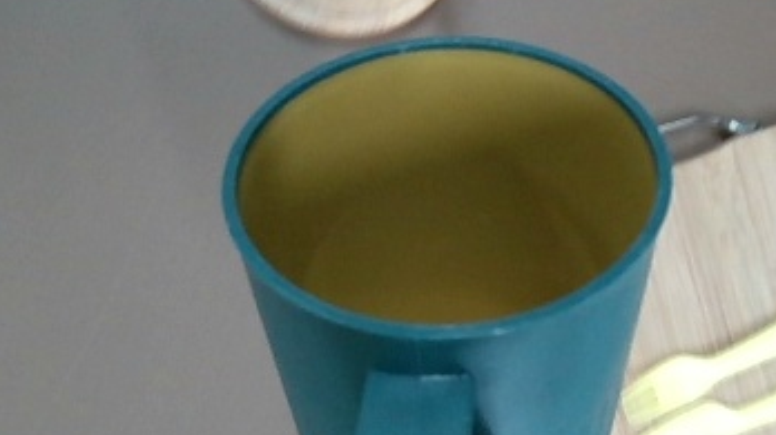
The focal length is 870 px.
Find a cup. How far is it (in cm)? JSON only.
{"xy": [444, 204], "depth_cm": 21.0}
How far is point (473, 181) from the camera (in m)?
0.20
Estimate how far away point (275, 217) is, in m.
0.18
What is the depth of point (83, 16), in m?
0.45
